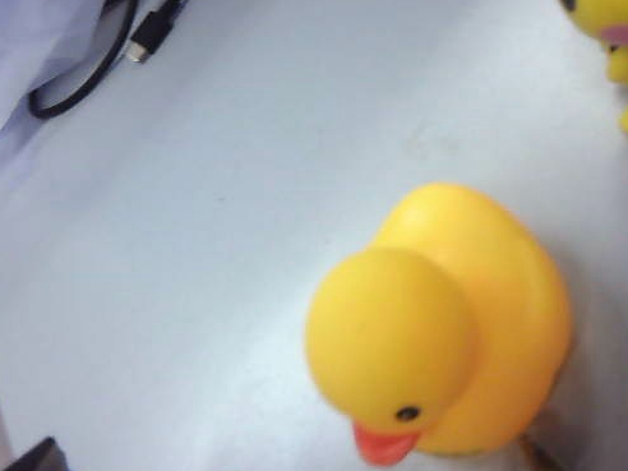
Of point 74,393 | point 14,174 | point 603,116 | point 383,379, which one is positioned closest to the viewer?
point 383,379

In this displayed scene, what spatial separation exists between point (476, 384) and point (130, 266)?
0.143 metres

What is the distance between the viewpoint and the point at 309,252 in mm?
160

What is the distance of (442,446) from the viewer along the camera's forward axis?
0.098 meters

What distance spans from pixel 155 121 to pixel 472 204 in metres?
0.164

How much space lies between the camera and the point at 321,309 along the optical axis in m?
0.095

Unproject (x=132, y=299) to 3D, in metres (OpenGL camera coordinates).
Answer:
(-0.060, -0.021, -0.196)

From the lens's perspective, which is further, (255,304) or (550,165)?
(255,304)

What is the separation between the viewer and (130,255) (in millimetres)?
208

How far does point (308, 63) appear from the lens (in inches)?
7.80

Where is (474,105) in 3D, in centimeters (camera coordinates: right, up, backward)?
(4.2, 3.4, -14.9)

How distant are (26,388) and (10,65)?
6.41 inches

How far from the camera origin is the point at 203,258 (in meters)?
0.184

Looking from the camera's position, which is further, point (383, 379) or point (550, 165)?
point (550, 165)

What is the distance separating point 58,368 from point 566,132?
6.89 inches

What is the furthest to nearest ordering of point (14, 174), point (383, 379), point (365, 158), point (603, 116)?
point (14, 174), point (365, 158), point (603, 116), point (383, 379)

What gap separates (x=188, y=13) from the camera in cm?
26.7

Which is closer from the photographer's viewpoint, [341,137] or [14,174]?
[341,137]

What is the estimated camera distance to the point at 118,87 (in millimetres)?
273

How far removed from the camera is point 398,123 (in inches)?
6.36

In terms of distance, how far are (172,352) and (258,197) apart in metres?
0.053

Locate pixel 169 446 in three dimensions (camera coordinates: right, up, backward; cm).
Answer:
(-3.8, -5.6, -15.9)

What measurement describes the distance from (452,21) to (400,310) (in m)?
0.111
